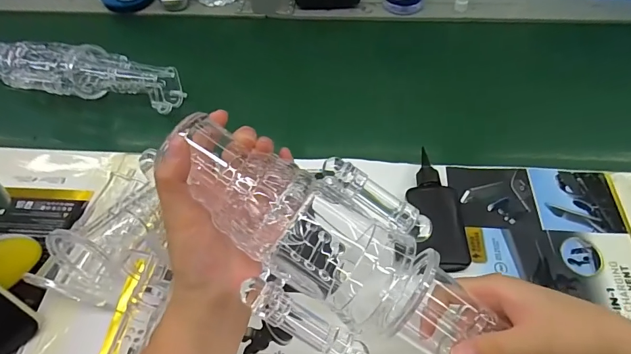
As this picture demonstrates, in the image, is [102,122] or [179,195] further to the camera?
[102,122]

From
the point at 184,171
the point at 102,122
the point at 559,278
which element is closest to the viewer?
the point at 184,171

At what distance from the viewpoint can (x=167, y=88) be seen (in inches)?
21.34

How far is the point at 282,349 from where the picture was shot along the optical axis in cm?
35.7

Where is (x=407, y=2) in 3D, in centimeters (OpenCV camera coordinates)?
(14.9, -28.3, 62.2)

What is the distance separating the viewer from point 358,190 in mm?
293

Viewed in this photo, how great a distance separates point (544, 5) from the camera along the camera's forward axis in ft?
2.159

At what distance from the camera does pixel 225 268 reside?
0.262 metres

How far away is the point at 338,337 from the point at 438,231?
17.9 centimetres

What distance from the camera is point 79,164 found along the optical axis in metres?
0.492

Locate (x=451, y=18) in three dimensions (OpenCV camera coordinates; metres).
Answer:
(0.231, -0.268, 0.645)

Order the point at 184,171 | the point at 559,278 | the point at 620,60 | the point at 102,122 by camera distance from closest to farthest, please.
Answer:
the point at 184,171, the point at 559,278, the point at 102,122, the point at 620,60

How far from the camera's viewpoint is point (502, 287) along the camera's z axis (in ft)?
0.909

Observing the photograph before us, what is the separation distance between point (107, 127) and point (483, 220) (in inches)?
21.96

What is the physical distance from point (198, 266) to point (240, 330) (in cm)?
6.5

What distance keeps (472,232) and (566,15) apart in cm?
51.1

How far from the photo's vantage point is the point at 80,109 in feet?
1.965

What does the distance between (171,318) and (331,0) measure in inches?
22.48

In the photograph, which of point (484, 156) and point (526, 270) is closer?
point (526, 270)

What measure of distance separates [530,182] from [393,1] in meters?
0.365

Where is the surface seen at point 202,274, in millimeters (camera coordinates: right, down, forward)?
(-72, 63, 254)

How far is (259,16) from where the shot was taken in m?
0.662
